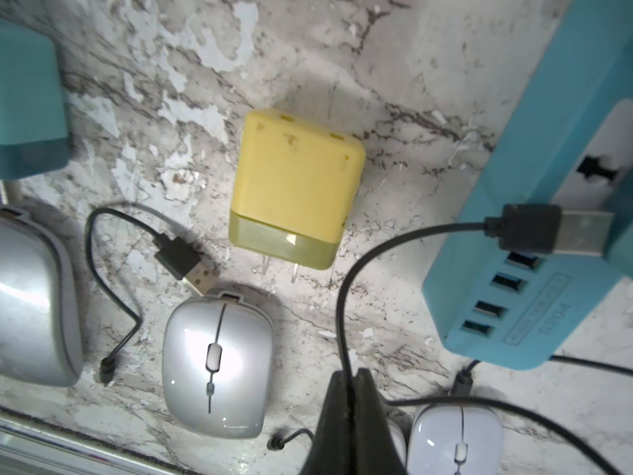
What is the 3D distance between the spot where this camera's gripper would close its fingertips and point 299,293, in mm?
56

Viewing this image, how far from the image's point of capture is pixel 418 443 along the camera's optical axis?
163mm

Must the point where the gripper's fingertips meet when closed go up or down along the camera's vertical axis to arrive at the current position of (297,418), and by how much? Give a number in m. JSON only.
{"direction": "down", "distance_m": 0.070}

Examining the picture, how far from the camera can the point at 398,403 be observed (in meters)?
0.172

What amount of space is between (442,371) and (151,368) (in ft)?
0.610

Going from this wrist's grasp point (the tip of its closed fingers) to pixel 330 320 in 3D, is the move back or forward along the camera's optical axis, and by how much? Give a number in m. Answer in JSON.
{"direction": "forward", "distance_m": 0.054}

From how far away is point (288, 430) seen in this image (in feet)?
0.656

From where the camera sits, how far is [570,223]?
2.77 inches

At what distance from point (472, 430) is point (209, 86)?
8.74 inches

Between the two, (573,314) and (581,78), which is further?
(573,314)

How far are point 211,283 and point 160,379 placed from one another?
9.8 centimetres

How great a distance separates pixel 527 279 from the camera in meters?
0.087

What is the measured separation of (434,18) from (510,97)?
0.038 m

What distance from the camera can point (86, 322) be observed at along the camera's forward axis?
0.171m

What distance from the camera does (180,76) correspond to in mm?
104

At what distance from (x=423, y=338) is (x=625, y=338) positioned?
0.109m

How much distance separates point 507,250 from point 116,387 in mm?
247

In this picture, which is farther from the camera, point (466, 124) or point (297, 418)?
point (297, 418)

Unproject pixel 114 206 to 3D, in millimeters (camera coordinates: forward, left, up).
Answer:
(133, 92, 13)

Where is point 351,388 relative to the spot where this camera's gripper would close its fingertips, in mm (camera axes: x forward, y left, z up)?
(-9, -1, 4)

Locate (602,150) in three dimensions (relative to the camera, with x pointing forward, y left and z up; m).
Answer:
(0.067, -0.082, 0.023)

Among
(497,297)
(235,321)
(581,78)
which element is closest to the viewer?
(581,78)

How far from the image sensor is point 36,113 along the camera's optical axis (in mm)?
102

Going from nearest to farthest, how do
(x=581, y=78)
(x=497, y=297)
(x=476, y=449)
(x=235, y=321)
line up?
(x=581, y=78) → (x=497, y=297) → (x=235, y=321) → (x=476, y=449)

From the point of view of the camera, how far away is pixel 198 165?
0.119 metres

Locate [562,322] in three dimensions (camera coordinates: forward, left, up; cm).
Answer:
(9.4, -9.6, -3.1)

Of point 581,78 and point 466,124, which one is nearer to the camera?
point 581,78
